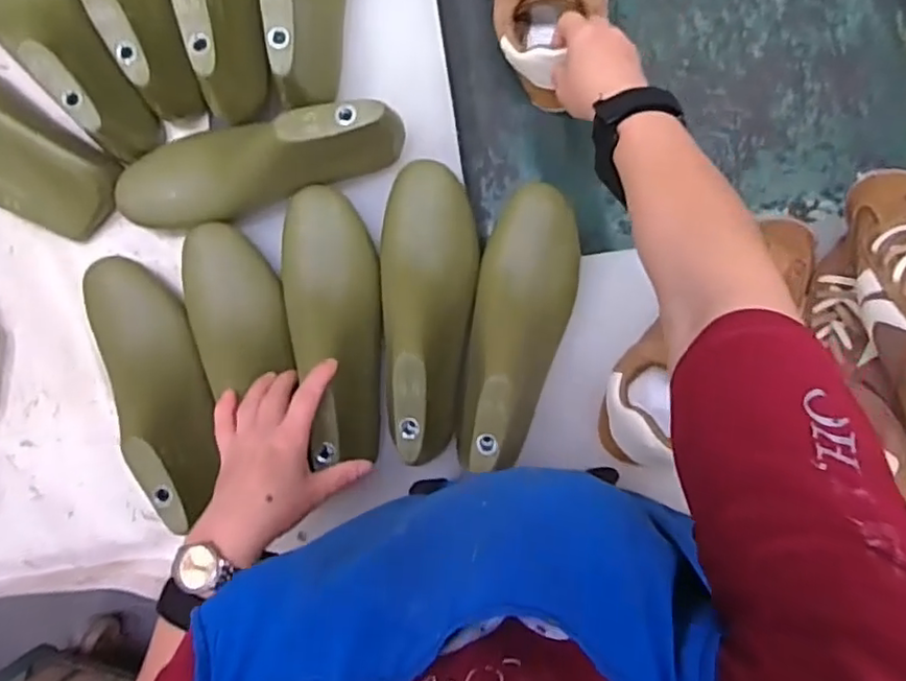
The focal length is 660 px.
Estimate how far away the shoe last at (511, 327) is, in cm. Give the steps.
Opposite edges: (541, 182), (498, 470)
Physical span ≈ 23.7 cm
Span in the image = √((541 − 498)² + (470 − 182)²) = 291 px
Distance = focal length × physical span / span in the image = 660 × 23.7 / 291 = 53.8 cm
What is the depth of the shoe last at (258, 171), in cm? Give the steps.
Opposite edges: (116, 204), (405, 129)
Physical span ≈ 25.4 cm
Span in the image = √((405 − 116)² + (204 − 129)²) = 299 px
Distance = focal length × physical span / span in the image = 660 × 25.4 / 299 = 56.1 cm
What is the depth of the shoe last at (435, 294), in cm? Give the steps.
Opposite edges: (435, 160), (410, 466)
Physical span ≈ 25.8 cm
Span in the image = √((435 − 410)² + (466 − 160)²) = 307 px
Distance = focal length × physical span / span in the image = 660 × 25.8 / 307 = 55.5 cm
